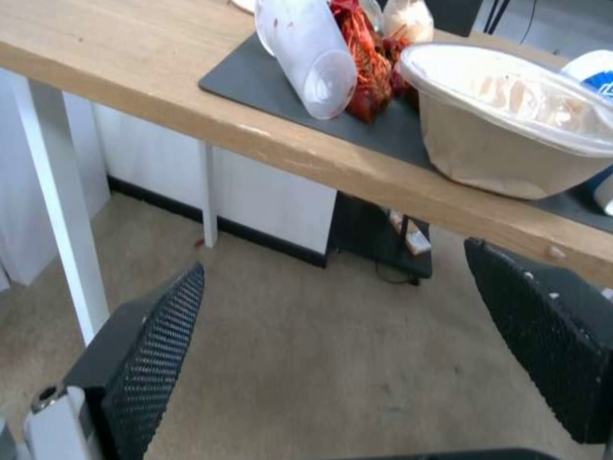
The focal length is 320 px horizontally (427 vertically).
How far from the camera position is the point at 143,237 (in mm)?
1174

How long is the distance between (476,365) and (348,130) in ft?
3.466

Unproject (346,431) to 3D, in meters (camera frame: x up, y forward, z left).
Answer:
(-0.425, 0.880, -0.114)

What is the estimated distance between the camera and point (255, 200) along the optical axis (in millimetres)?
1175

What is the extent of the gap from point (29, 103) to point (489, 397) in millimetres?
1273

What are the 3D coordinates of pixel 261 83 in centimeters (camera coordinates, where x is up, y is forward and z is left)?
(12.0, 34.6, 4.8)

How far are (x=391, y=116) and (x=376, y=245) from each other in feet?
3.133

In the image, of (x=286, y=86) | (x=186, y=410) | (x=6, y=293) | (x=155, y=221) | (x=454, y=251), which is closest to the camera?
(x=286, y=86)

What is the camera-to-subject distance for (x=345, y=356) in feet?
3.366

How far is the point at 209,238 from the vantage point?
119.4 centimetres

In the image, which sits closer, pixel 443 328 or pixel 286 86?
pixel 286 86

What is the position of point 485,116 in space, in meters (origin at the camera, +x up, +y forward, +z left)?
(0.059, 0.217, -0.124)

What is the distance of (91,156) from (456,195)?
4.169 ft

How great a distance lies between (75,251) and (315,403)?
0.665 metres

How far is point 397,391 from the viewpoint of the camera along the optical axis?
0.985 meters

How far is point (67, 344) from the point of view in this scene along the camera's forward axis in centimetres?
88.6

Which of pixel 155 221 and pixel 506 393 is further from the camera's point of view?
pixel 155 221

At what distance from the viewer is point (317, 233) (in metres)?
1.190

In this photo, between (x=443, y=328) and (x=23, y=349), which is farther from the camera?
(x=443, y=328)

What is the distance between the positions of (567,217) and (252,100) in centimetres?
30.3

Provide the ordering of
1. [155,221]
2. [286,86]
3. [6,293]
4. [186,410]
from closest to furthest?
[286,86]
[186,410]
[6,293]
[155,221]

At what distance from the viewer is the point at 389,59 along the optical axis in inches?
17.05

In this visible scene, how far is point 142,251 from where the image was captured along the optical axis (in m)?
1.136
